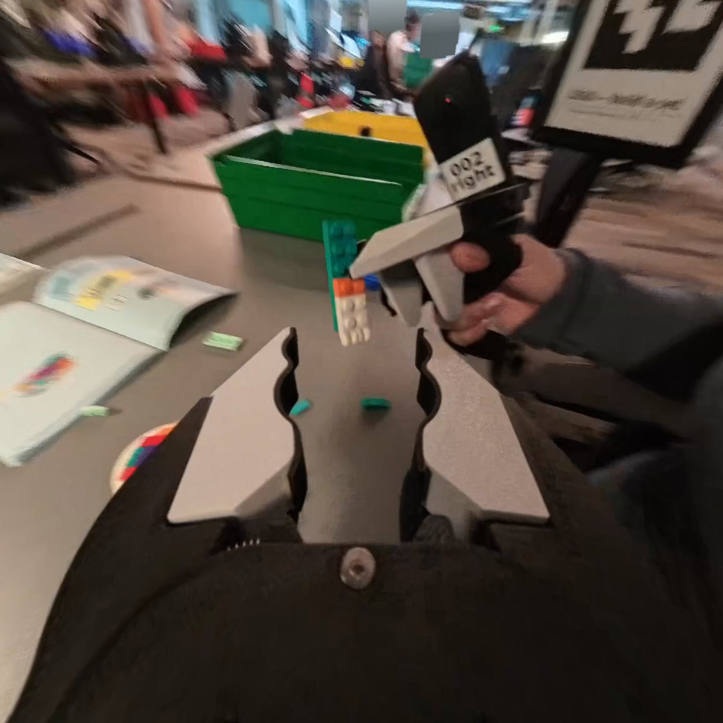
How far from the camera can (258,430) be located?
8.0cm

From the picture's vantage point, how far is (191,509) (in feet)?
0.204

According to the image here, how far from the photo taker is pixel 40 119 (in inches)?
58.57

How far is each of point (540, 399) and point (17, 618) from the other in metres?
0.484

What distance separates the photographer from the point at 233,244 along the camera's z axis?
0.457 m

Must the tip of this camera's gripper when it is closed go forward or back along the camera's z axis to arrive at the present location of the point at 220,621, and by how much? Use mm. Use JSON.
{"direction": "back", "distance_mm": 108}

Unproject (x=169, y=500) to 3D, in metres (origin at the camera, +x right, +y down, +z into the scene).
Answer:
(-0.040, 0.029, 0.064)

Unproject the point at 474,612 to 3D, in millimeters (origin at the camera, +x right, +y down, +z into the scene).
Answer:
(17, 38, 45)

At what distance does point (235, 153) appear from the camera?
1.549 ft

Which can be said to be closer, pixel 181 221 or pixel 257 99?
pixel 181 221

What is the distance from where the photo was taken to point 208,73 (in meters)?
3.608

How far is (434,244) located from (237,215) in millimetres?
446

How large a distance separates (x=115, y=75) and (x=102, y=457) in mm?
3169

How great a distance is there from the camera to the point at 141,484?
67mm

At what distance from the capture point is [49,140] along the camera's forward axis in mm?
1534

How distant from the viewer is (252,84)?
3.342 m

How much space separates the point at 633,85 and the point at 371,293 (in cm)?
46.9

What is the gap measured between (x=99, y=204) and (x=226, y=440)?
2.242ft

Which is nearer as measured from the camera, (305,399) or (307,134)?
(305,399)

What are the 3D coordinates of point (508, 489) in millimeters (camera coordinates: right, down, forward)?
(32, 28, 67)

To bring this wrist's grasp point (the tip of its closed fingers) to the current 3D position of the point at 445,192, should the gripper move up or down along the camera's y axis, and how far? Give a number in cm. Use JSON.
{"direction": "up", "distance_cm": 36.9}

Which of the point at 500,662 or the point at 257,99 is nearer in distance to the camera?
the point at 500,662

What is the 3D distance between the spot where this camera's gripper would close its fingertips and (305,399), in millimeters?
131

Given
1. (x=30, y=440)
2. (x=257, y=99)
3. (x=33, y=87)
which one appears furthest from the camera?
(x=257, y=99)

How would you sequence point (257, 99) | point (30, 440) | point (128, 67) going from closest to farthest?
point (30, 440), point (128, 67), point (257, 99)

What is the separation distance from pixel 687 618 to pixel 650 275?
2.631 meters

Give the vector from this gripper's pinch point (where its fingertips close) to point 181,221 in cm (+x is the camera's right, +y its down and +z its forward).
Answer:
(-29.9, -21.6, 35.0)
